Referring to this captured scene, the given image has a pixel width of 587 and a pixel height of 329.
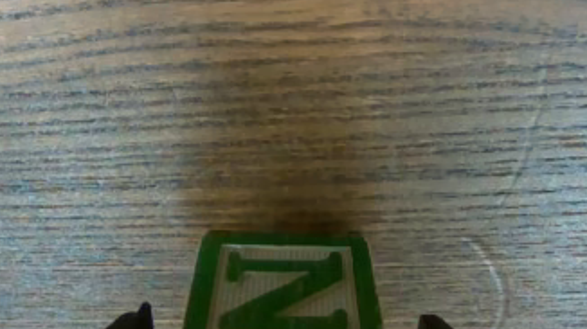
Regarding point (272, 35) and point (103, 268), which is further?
point (103, 268)

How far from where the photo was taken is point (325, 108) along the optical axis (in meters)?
0.093

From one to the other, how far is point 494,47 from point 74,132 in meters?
0.068

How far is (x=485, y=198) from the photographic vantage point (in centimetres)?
10.3

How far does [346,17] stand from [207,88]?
2.4 centimetres

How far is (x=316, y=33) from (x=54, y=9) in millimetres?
39

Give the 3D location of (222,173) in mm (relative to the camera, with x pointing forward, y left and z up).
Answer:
(100, 12, -1)

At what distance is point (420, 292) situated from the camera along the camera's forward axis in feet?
0.375

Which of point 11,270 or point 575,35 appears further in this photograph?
point 11,270

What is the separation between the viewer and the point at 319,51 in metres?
0.088

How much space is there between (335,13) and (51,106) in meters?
0.048

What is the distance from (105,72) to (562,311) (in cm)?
9.7

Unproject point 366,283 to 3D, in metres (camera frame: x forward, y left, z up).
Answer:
(0.092, -0.011, -0.018)

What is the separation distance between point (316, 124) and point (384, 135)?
0.011 metres

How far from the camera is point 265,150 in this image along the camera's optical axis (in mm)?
98

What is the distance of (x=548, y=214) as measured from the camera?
0.342 ft

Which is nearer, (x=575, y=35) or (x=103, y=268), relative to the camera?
(x=575, y=35)

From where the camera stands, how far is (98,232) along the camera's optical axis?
0.352ft

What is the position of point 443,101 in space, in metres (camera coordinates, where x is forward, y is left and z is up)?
(0.093, -0.024, 0.010)

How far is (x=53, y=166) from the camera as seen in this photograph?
0.327ft

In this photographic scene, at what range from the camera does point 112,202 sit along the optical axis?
0.104 m
